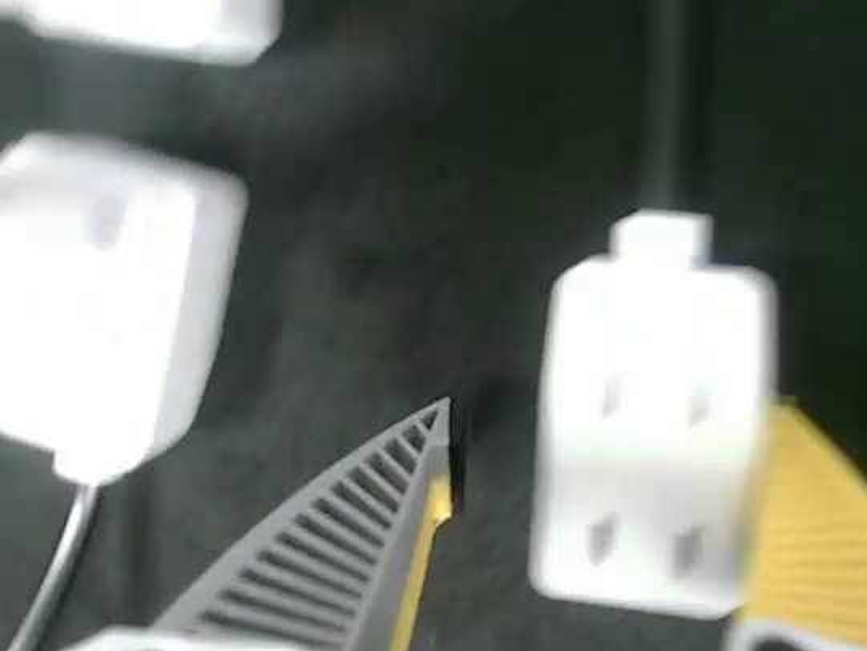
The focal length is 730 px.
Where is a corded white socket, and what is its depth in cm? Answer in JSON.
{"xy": [119, 234], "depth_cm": 10.0}
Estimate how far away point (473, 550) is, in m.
0.130
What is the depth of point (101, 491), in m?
0.138
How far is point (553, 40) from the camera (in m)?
0.110
